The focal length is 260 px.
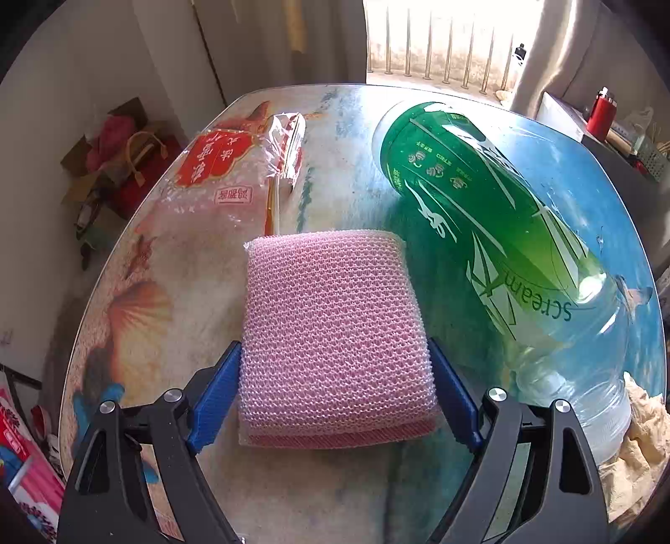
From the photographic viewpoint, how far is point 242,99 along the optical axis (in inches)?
13.12

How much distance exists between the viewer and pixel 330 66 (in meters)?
0.708

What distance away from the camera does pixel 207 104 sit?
2.826ft

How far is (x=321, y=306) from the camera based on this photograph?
0.110m

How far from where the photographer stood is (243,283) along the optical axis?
16.9 cm

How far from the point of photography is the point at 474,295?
0.146m

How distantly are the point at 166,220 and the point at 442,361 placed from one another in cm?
25.3

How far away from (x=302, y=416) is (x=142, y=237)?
0.234 metres

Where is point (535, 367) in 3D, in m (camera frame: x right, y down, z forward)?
(0.123, 0.055, 0.114)

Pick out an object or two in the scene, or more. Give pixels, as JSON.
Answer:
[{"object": "pink mesh sponge", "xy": [331, 330]}]

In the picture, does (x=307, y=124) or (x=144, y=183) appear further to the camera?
(x=144, y=183)

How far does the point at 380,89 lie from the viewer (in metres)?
0.298

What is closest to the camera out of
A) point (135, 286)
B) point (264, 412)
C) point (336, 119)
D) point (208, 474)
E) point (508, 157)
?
point (264, 412)

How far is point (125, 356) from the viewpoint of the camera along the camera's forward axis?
149mm

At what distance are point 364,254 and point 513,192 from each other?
0.077m

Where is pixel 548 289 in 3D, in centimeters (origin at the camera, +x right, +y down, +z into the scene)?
(9.1, 0.5, 8.1)

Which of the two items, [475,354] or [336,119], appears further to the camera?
[336,119]

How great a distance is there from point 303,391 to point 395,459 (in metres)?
0.070
